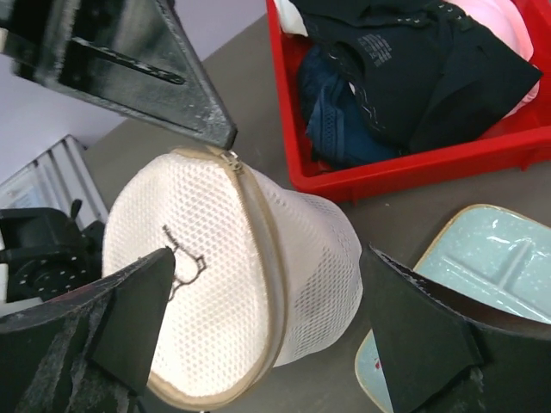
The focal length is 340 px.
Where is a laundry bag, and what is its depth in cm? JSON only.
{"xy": [267, 292], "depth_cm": 18.7}
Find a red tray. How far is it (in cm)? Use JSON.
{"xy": [519, 141], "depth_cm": 29.0}
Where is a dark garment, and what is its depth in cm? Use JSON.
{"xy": [433, 77], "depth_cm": 30.1}
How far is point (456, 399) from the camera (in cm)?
7.4
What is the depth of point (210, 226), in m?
0.20
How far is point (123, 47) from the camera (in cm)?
15.2
